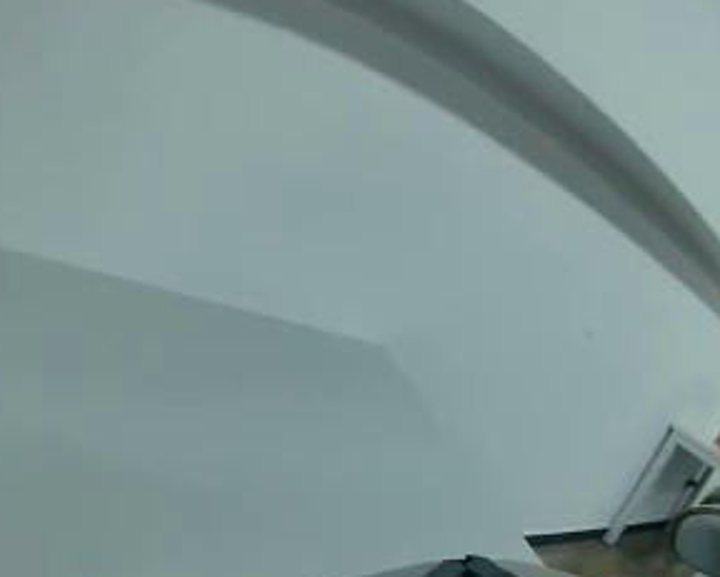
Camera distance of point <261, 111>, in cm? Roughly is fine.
~82cm
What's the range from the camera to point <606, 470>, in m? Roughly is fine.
~1.34m
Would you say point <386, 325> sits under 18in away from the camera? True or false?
false
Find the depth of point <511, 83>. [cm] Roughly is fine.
~89cm
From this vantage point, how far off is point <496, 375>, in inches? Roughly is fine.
~43in
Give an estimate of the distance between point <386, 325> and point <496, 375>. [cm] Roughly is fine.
~40cm
